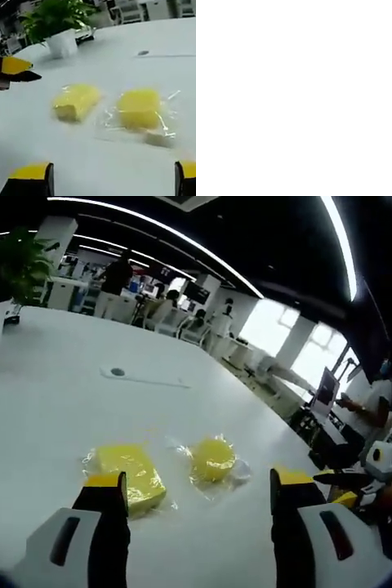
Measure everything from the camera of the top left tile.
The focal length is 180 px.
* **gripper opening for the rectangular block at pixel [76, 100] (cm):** 11.0
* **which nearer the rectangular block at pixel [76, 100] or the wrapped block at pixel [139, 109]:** wrapped block
